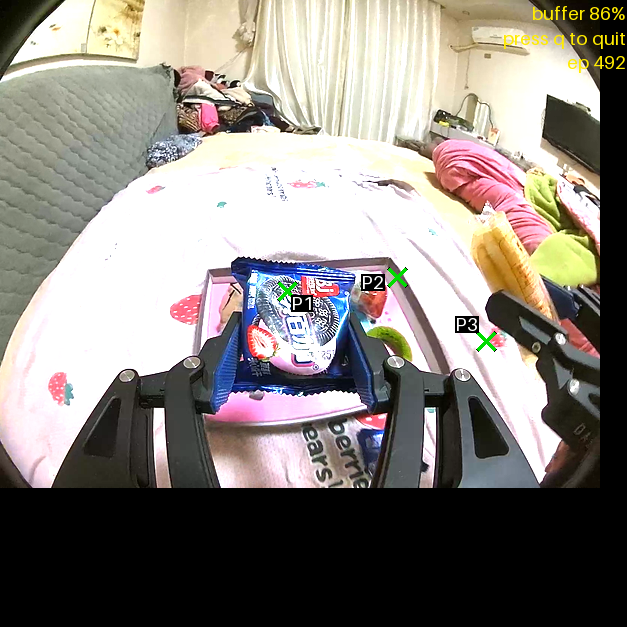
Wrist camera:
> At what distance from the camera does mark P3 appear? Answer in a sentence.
Relative to the camera, mark P3 sits at a depth of 0.266 meters.
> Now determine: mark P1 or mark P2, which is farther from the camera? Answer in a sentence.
Of mark P1 and mark P2, the one with the larger depth is mark P2.
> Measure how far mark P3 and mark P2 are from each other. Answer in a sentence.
distance from mark P3 to mark P2 is roughly 0.200 meters
